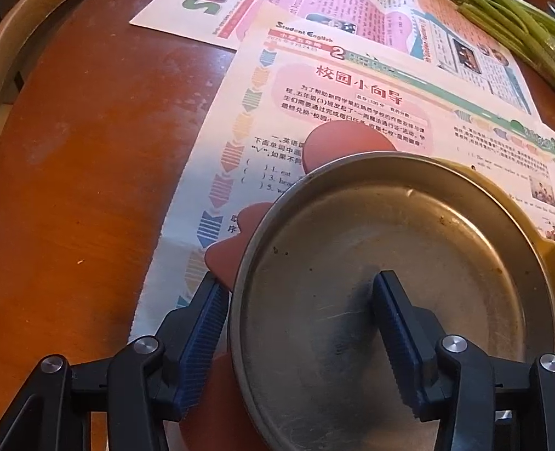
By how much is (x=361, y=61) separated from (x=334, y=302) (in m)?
0.18

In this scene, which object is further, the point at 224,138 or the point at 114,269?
the point at 224,138

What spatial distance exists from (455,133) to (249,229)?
0.17 meters

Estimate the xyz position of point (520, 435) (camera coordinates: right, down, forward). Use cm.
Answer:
(5.9, 5.6, 5.6)

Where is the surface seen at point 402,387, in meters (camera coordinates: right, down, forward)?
(0.033, 0.045, 0.080)

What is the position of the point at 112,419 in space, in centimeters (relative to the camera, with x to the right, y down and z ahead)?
(-3.5, 4.1, 5.6)

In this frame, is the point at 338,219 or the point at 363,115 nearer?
the point at 338,219

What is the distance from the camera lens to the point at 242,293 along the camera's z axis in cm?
10.0

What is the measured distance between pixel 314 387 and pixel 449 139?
183mm

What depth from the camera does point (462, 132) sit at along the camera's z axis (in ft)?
0.69

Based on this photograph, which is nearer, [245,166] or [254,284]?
[254,284]

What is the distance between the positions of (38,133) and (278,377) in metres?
0.17

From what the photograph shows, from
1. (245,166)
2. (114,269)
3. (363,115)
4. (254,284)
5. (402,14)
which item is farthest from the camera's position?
(402,14)

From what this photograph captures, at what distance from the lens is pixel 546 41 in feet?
0.89

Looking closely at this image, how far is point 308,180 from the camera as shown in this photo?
4.62 inches

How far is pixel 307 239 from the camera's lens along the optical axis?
0.12 meters

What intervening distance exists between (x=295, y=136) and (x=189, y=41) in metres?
0.10

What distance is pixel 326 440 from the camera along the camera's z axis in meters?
0.09

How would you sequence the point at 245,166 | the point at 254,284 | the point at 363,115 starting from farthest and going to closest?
1. the point at 363,115
2. the point at 245,166
3. the point at 254,284

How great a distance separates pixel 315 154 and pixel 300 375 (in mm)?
90

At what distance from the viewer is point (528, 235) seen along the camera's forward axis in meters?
0.12

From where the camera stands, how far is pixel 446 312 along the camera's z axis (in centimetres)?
12.2

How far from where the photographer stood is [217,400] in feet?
0.35
